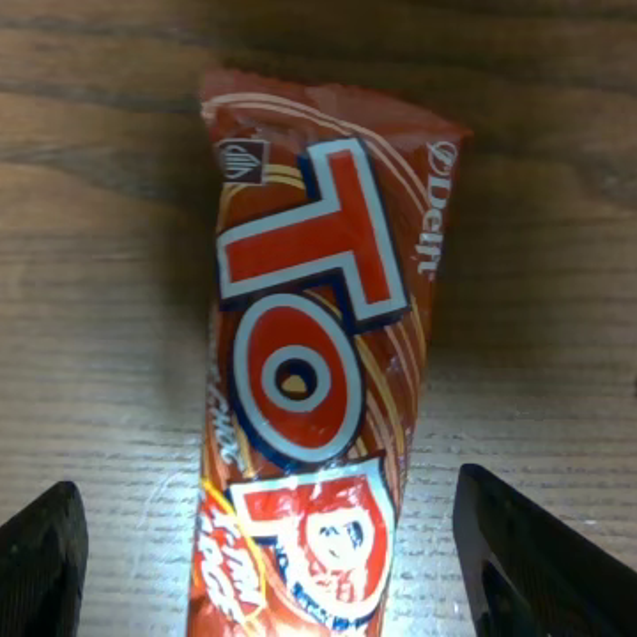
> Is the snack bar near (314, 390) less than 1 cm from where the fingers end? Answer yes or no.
no
